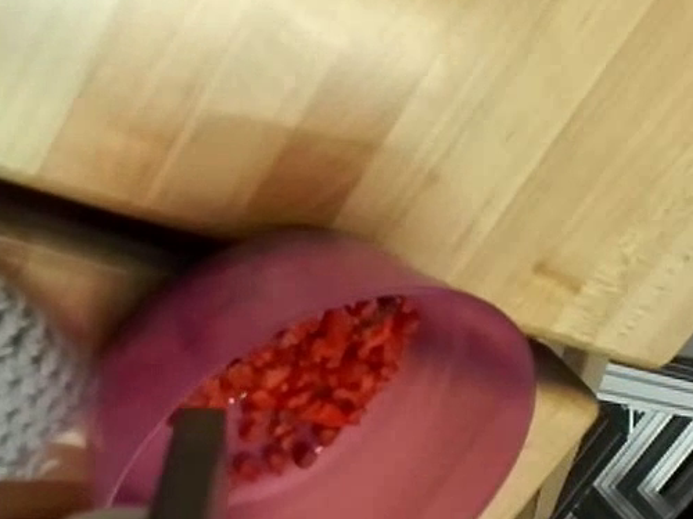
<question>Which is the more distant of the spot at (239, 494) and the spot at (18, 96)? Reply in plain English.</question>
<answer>From the camera's viewpoint, the farther of the spot at (239, 494) and the spot at (18, 96) is the spot at (239, 494).</answer>
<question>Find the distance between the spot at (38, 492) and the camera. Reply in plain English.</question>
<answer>The camera is separated from the spot at (38, 492) by 267 millimetres.</answer>
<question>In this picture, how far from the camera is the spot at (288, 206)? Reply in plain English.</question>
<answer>In this image, the depth of the spot at (288, 206) is roughly 253 millimetres.</answer>
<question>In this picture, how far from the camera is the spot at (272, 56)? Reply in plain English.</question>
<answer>The camera's distance to the spot at (272, 56) comes out to 229 millimetres.</answer>
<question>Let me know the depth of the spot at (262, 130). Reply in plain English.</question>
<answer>The range from the camera to the spot at (262, 130) is 238 millimetres.</answer>
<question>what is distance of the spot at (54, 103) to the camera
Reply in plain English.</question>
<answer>The spot at (54, 103) is at a depth of 210 millimetres.</answer>
